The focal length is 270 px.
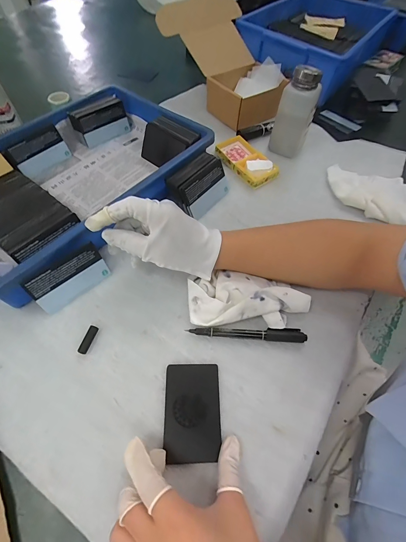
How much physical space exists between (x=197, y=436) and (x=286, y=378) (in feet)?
0.352

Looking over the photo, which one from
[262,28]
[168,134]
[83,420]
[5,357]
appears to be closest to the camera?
[83,420]

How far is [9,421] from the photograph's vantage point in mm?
266

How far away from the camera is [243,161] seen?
447 millimetres

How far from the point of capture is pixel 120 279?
35.0 centimetres

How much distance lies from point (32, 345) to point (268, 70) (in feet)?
1.975

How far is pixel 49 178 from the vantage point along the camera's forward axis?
1.444 feet

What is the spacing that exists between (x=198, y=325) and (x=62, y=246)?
17.4 cm

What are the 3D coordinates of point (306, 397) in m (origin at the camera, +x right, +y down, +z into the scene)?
(0.106, 0.129, 0.281)

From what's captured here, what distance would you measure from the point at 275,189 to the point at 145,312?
277mm

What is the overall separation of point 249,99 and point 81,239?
1.273ft

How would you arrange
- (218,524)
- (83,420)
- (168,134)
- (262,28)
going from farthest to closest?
(262,28), (168,134), (83,420), (218,524)

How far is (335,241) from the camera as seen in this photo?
1.028 feet

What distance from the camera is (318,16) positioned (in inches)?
28.06

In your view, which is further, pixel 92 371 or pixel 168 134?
pixel 168 134

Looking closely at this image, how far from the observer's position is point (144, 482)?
0.204 meters

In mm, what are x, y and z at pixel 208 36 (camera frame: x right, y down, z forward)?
(9, -441, 518)

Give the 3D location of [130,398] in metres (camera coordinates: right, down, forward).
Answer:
(-0.074, 0.129, 0.279)

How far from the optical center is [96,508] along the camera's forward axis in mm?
233

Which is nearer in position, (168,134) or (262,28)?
(168,134)

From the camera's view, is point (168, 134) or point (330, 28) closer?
point (168, 134)

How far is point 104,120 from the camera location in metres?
0.472

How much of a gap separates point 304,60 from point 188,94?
0.229 m
